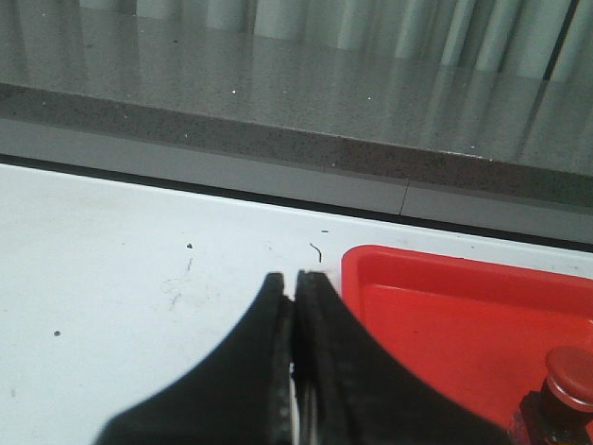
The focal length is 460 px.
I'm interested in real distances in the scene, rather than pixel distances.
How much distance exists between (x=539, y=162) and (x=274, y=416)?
1.767 feet

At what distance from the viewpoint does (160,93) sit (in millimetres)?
551

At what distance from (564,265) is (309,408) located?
20.50 inches

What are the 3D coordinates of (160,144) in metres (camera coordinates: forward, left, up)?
(0.527, 0.156, 0.090)

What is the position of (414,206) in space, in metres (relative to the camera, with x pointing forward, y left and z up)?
(0.545, -0.138, 0.019)

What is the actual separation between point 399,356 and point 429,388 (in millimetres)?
299

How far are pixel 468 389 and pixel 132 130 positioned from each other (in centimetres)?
42.0

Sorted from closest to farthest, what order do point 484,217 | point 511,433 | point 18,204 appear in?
point 511,433 → point 18,204 → point 484,217

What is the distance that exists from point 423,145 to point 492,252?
0.143 metres

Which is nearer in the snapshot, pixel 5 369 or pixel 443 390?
pixel 5 369

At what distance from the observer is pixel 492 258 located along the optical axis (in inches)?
20.10

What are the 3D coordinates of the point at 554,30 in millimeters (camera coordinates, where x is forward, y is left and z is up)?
(1042, -589, 437)

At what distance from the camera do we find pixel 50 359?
31.3 centimetres

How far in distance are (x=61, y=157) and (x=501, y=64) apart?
101.1 cm

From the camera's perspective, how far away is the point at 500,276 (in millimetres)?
422

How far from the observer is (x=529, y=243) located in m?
0.557

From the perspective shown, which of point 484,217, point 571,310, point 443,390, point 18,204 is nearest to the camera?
point 443,390

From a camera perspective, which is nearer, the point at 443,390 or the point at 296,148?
the point at 443,390

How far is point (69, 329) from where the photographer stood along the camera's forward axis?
1.108ft

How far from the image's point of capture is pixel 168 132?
0.517 meters

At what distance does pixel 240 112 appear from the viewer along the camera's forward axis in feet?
1.727

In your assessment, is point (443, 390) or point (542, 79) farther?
point (542, 79)

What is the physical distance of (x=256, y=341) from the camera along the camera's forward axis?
8.6 cm
